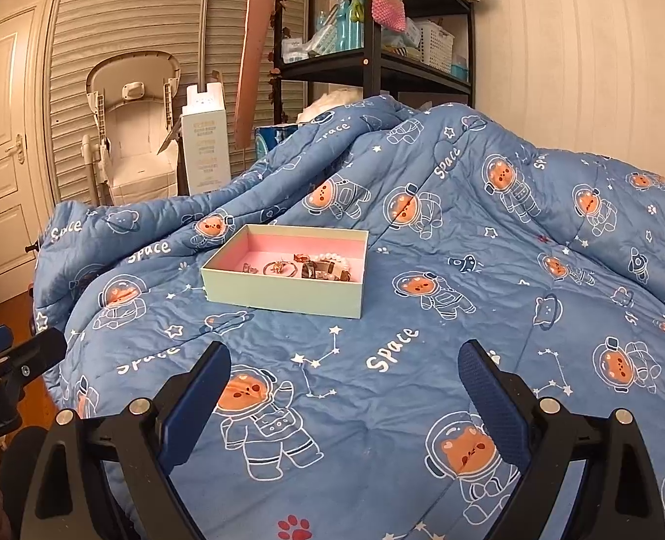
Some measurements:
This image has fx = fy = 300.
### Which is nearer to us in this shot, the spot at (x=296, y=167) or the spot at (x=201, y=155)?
The spot at (x=296, y=167) is the nearer one.

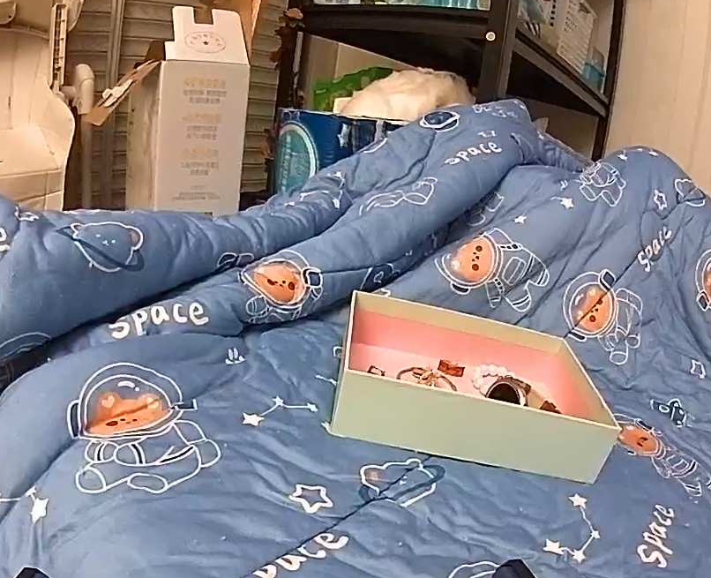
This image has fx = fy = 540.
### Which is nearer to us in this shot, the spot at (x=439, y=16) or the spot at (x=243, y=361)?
The spot at (x=243, y=361) is the nearer one.

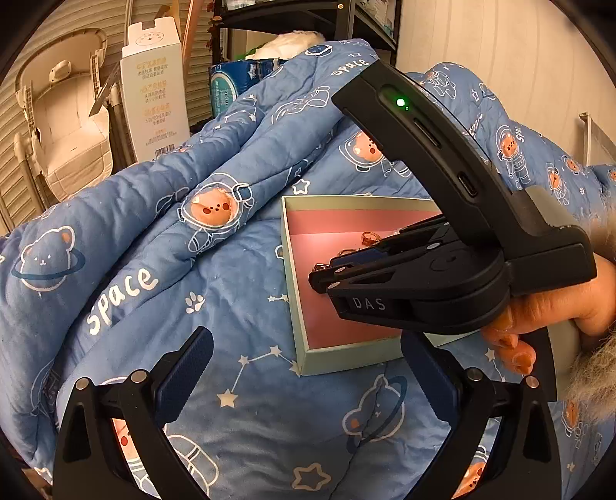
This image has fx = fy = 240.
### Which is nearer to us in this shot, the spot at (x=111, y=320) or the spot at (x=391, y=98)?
The spot at (x=391, y=98) is the nearer one.

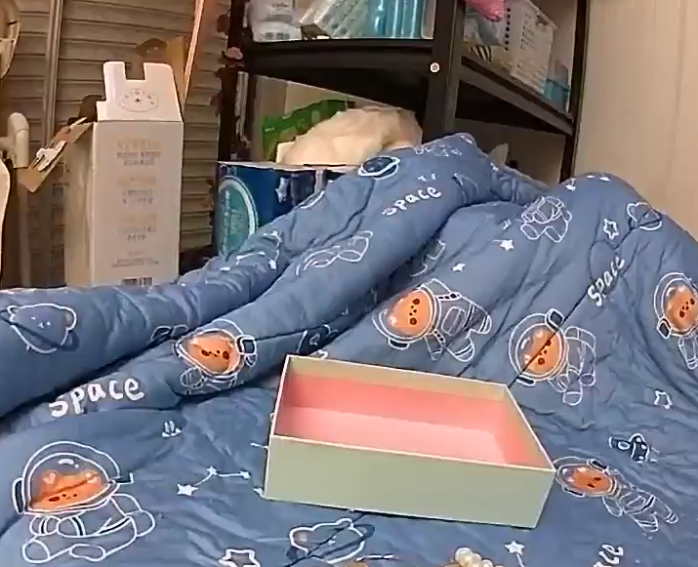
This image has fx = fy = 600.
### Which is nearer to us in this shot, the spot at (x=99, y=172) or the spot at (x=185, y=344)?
The spot at (x=185, y=344) is the nearer one.

